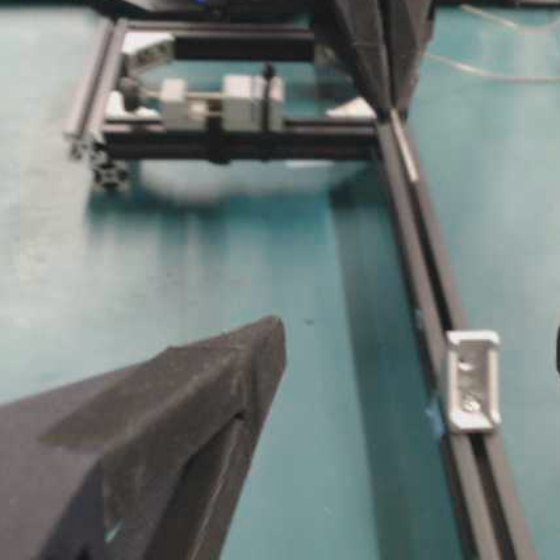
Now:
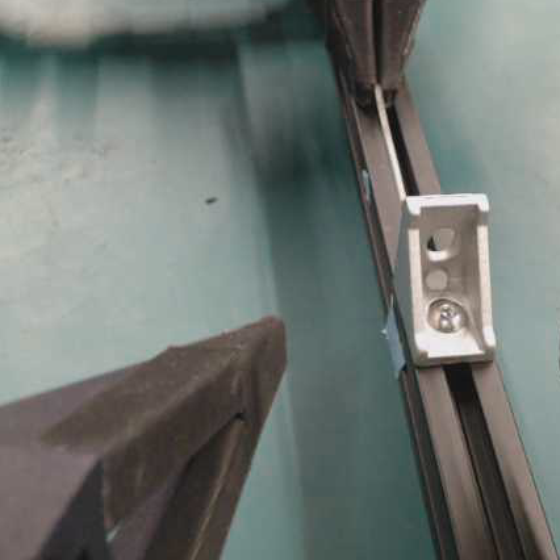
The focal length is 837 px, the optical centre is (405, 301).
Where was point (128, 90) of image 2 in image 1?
[246, 240]
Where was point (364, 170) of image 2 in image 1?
[418, 309]
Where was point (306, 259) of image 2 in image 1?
[374, 364]
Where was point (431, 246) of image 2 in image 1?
[462, 361]
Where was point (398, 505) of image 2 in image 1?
[437, 523]
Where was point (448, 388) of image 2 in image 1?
[470, 447]
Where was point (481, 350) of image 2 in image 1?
[490, 425]
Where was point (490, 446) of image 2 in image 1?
[495, 482]
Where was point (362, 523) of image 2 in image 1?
[414, 533]
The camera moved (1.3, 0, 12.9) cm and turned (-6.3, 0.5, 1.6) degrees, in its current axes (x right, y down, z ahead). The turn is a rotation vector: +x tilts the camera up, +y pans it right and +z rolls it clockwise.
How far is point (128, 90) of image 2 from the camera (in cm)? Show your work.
Match in image 1: (246, 240)
Lens distortion: small
Corrected for the turn = (246, 240) rotated by (6.3, -0.5, -1.6) degrees = (233, 151)
Shift in x = 233 - 128 = 105 px
Pixels from centre = 233 - 405 = -172 px
Depth = (focal length × move right - pixels from centre × move ahead) / shift = (837 × 1.3 - (-172) × 12.9) / 105 = (1088.1 - (-2218.8)) / 105 = 3306.9 / 105 = 31.5 cm
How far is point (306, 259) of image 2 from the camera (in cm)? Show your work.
Match in image 1: (374, 364)
Lens distortion: small
Corrected for the turn = (374, 364) rotated by (6.3, -0.5, -1.6) degrees = (367, 273)
Shift in x = 367 - 306 = 61 px
Pixels from centre = 367 - 405 = -38 px
Depth = (focal length × move right - pixels from centre × move ahead) / shift = (837 × 1.3 - (-38) × 12.9) / 61 = (1088.1 - (-490.2)) / 61 = 1578.3 / 61 = 25.9 cm
